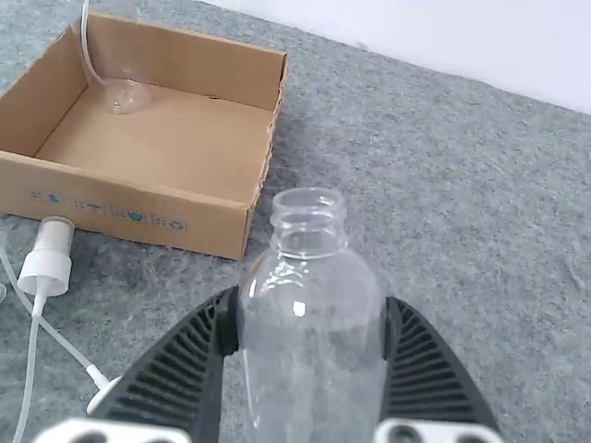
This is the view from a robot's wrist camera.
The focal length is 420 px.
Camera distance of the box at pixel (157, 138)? 14.2 inches
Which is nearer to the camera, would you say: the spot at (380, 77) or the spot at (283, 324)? the spot at (283, 324)
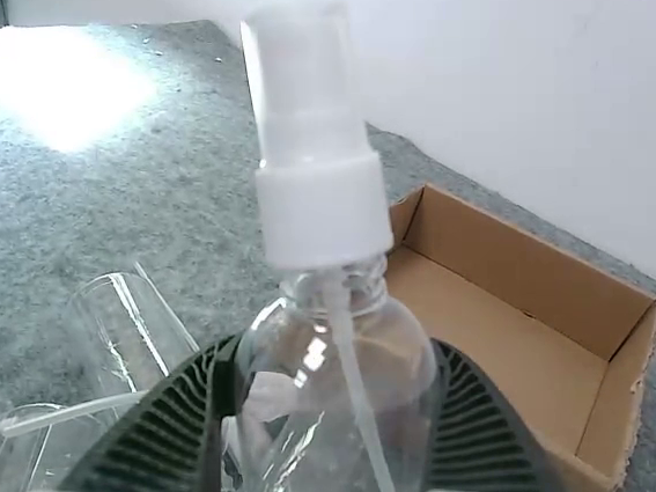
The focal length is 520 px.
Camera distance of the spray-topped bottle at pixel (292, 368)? 4.1 inches
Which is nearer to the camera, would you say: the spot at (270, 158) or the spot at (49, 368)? the spot at (270, 158)
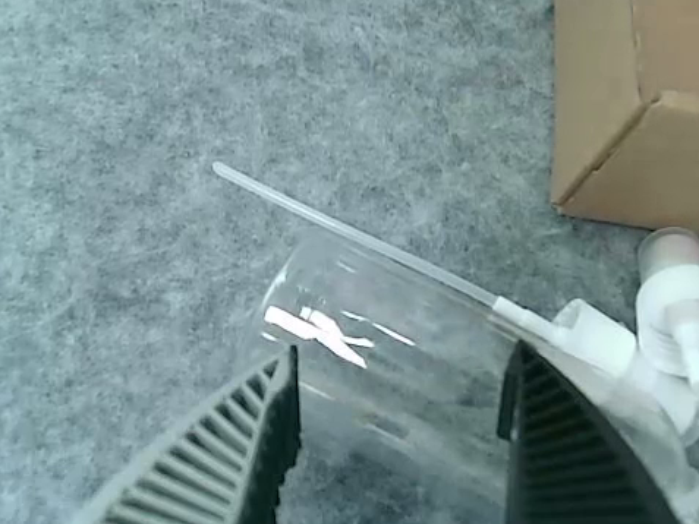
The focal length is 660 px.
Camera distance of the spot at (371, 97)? 8.7 inches
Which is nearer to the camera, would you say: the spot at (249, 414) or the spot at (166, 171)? the spot at (249, 414)
